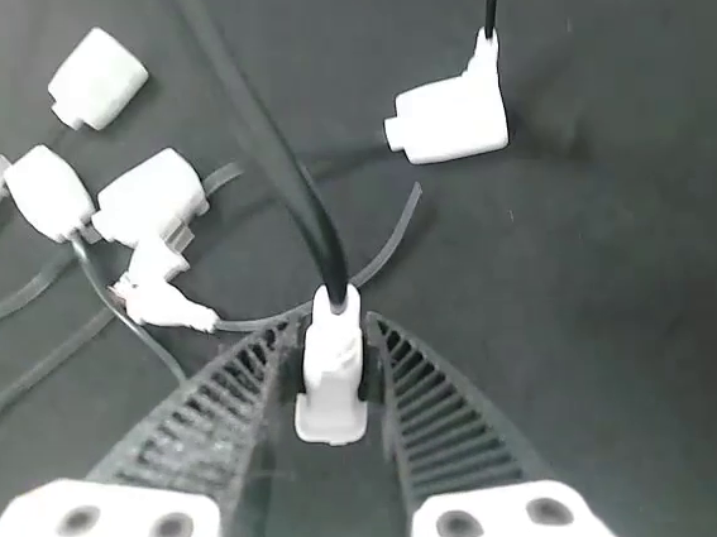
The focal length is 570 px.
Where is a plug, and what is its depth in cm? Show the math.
Position in the image: (331, 391)
Edges: (302, 364), (362, 364)
Apparent size = 362 − 302 = 60 px
Physical size ≈ 1.2 cm
Distance from the camera = focal length × physical size / apparent size = 570 × 1.2 / 60 = 11.4 cm
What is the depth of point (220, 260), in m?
0.28
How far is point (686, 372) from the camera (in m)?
0.21
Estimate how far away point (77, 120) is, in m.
0.33
